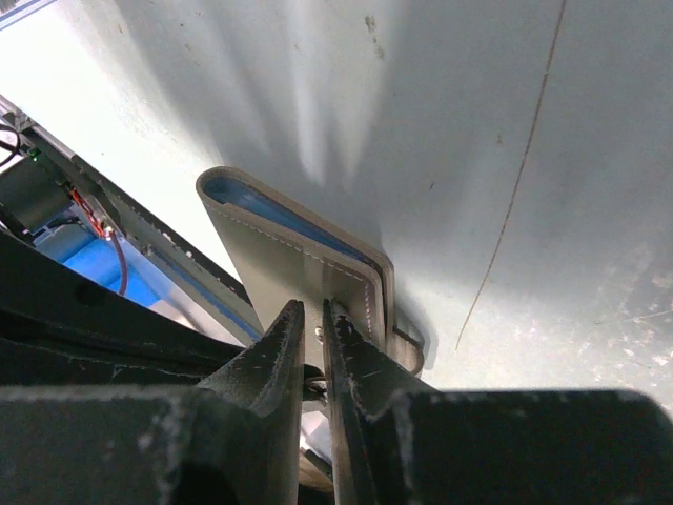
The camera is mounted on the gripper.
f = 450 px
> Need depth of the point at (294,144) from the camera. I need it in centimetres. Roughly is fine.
12
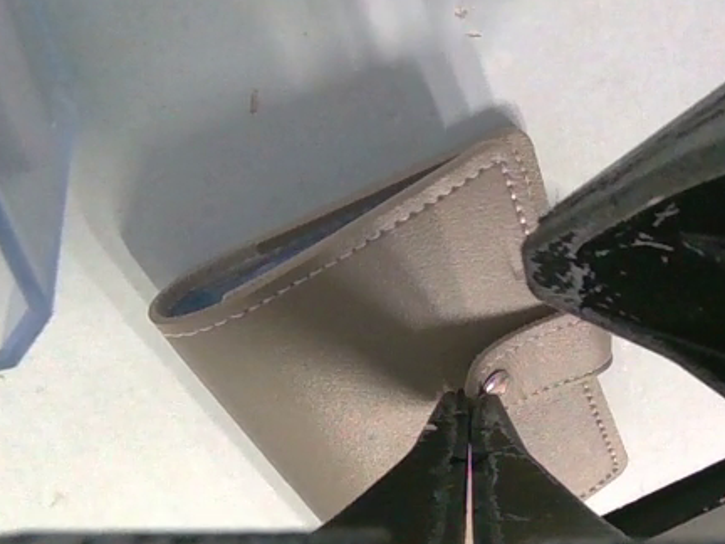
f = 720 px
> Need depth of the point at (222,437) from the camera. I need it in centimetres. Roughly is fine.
17
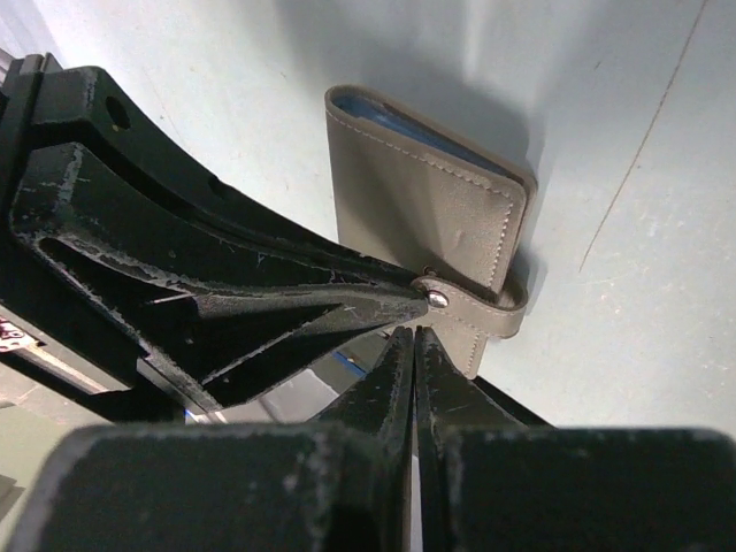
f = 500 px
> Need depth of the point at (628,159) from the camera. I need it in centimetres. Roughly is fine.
12
